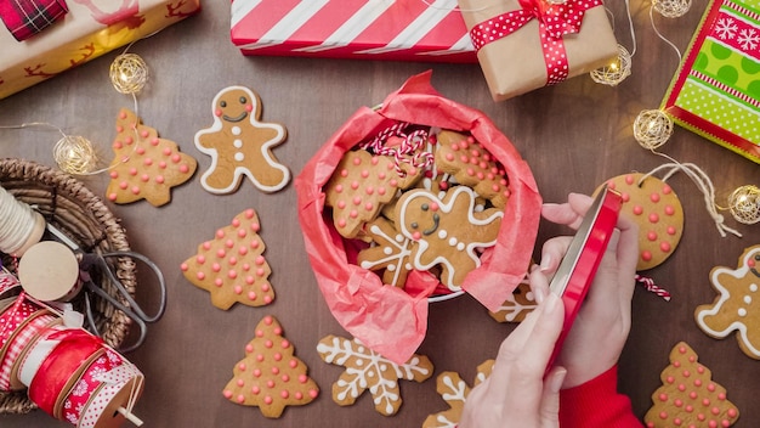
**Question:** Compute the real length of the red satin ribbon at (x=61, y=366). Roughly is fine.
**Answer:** I'd say 69 millimetres.

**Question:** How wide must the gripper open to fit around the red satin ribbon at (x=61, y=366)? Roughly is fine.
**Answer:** Just about 25 millimetres.

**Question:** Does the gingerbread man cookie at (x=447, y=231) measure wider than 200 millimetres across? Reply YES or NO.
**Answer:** NO

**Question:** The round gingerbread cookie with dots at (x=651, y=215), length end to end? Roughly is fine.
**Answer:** That's around 79 millimetres.

